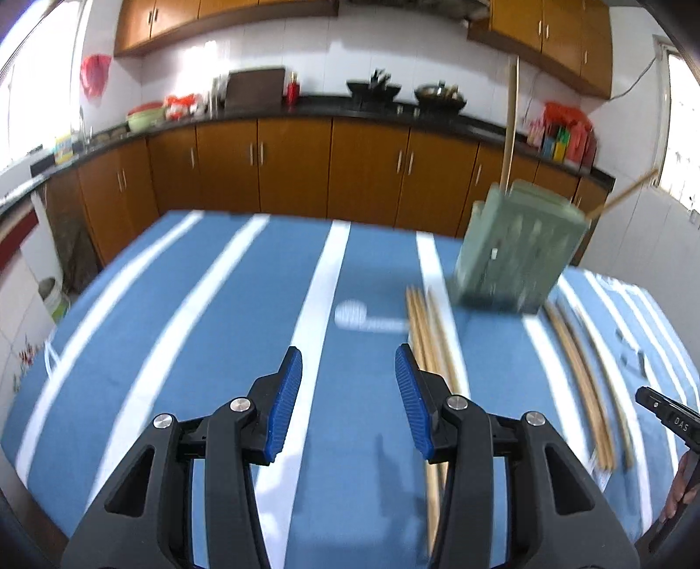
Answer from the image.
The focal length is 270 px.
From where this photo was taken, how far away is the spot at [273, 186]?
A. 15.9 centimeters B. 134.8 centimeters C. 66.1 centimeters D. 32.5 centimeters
B

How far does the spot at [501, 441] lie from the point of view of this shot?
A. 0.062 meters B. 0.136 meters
A

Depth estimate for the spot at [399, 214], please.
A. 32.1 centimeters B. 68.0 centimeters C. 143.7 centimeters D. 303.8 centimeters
C

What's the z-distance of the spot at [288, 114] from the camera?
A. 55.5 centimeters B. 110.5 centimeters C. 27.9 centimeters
B

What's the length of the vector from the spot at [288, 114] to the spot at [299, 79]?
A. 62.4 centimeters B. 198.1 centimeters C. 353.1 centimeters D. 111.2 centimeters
A

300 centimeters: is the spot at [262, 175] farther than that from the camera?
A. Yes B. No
B

